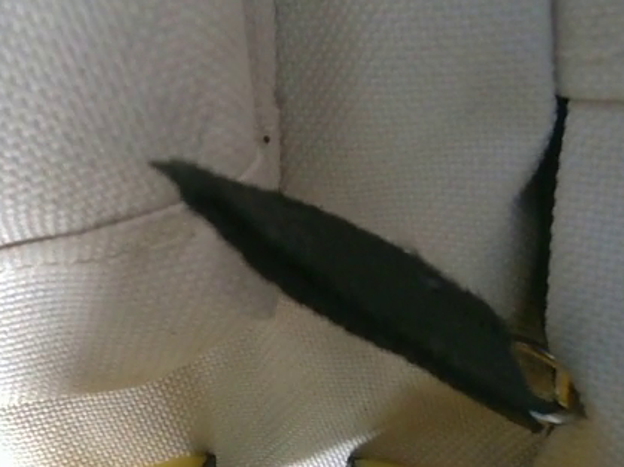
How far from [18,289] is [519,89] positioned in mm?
61

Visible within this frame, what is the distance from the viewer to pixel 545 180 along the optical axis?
7.6 cm

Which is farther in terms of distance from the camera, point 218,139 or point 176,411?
point 176,411

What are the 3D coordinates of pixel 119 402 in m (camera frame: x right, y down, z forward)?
(-0.028, 0.024, 0.081)

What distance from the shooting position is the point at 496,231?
2.95 inches

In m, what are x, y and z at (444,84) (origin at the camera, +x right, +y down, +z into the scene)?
(0.015, -0.017, 0.069)

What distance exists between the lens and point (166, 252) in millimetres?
62

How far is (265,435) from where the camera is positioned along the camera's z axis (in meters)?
0.086

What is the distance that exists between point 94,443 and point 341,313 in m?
0.047

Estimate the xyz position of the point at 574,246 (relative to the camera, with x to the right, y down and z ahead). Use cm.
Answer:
(3.0, 0.2, 6.9)

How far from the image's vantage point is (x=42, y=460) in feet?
0.272

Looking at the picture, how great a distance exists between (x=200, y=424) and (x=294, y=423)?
0.014 m

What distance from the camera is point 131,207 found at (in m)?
0.060

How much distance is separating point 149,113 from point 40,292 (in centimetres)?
2.2

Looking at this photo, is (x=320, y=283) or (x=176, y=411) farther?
(x=176, y=411)

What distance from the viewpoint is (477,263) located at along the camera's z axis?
7.5cm

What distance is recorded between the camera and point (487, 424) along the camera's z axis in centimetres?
7.9

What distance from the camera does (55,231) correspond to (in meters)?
0.059

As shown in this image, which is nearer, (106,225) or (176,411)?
(106,225)

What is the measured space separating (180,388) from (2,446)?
0.030 m
